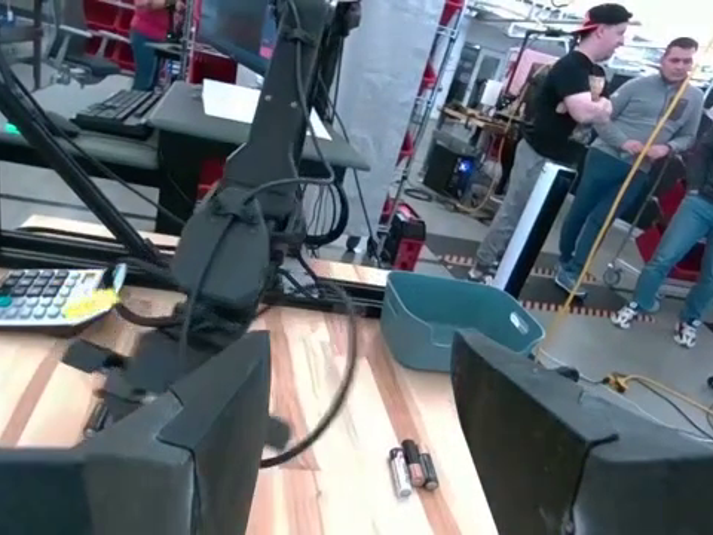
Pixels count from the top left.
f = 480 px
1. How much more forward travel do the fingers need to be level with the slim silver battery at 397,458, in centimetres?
27.8 centimetres.
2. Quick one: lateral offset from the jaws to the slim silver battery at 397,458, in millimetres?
Right 69 millimetres.
